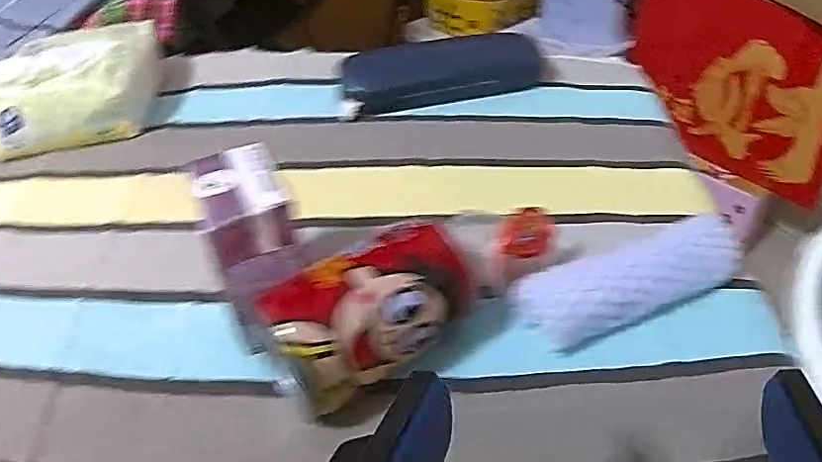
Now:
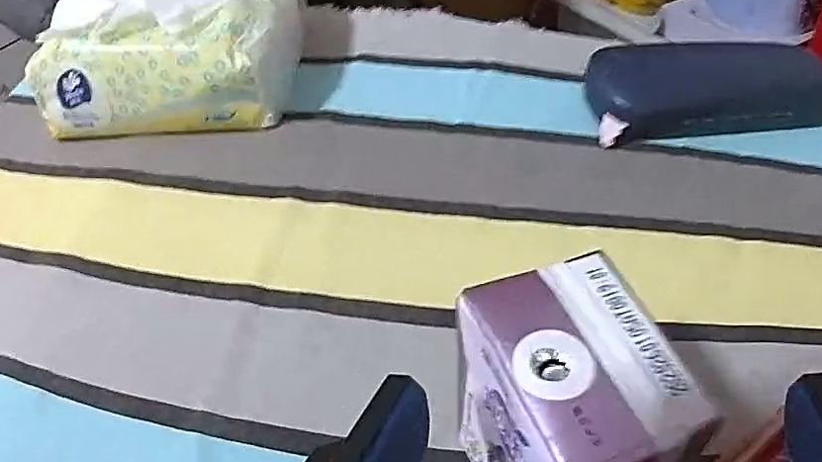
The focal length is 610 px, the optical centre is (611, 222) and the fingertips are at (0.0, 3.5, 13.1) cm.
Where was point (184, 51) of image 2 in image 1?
[80, 87]
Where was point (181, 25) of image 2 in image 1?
[77, 71]
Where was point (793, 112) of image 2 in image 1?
[498, 80]
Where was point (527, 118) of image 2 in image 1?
[298, 110]
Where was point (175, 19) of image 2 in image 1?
[73, 67]
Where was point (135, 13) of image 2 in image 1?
[47, 66]
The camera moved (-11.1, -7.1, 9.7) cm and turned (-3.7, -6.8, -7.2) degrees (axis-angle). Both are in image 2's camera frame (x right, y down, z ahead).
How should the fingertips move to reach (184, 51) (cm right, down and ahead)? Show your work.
In image 1: (80, 87)
Lens distortion: too large to triangulate
Depth by eye ≈ 20.1 cm
Right of the camera ≈ -17.8 cm
Down from the camera ≈ -7.1 cm
Offset = (right, down, depth) - fingertips = (-17.8, -7.1, 20.1) - (0.0, 3.5, 13.1) = (-17.8, -10.6, 7.0) cm
Between the fingers? no
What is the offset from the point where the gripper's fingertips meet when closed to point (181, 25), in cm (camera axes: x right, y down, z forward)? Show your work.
In image 1: (77, 71)
Lens distortion: too large to triangulate
Depth by eye ≈ 20.1 cm
Right of the camera ≈ -18.2 cm
Down from the camera ≈ -8.4 cm
Offset = (right, down, depth) - fingertips = (-18.2, -8.4, 20.1) - (0.0, 3.5, 13.1) = (-18.2, -11.9, 7.0) cm
Between the fingers? no
